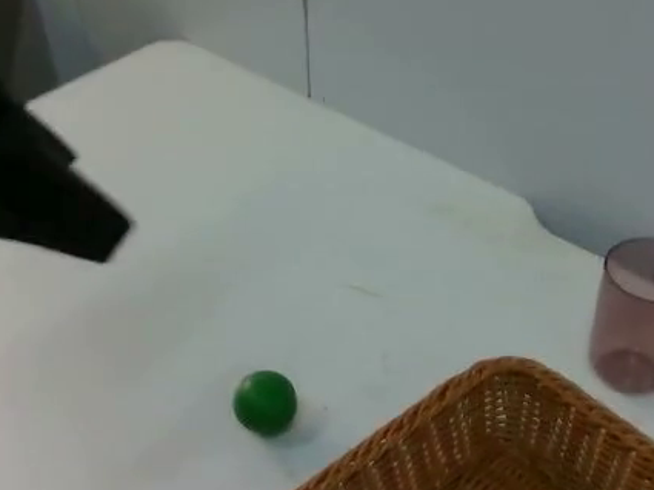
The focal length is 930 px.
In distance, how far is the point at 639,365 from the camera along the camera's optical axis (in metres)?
0.66

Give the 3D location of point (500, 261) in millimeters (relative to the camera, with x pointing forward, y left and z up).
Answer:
(799, -148, -14)

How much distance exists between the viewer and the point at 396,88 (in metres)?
0.93

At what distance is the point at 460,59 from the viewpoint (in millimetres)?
851

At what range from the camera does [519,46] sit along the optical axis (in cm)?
79.9

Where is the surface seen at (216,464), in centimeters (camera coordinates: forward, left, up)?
(63.4, 7.6, -15.0)

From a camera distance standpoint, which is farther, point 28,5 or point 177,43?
point 28,5

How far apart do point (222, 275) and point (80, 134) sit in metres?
0.28

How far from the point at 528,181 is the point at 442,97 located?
0.370 feet

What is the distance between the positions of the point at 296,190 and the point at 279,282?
5.34 inches

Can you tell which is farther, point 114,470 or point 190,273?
point 190,273

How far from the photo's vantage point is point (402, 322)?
742mm

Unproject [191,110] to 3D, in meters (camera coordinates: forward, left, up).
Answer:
(1.013, 0.143, 0.142)

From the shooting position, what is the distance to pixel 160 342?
73.2cm

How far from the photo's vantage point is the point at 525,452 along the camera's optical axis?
2.021 feet

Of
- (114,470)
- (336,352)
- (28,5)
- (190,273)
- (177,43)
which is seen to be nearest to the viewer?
(114,470)

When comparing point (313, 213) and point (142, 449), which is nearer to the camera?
point (142, 449)

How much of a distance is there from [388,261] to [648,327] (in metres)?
0.24

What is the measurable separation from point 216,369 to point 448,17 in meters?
0.37

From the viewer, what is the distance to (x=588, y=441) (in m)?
0.58

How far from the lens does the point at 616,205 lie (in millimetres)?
807

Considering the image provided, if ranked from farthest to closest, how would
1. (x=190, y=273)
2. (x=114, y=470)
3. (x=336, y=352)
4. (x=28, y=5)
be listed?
(x=28, y=5), (x=190, y=273), (x=336, y=352), (x=114, y=470)

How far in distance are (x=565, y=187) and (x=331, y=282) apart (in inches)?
9.05
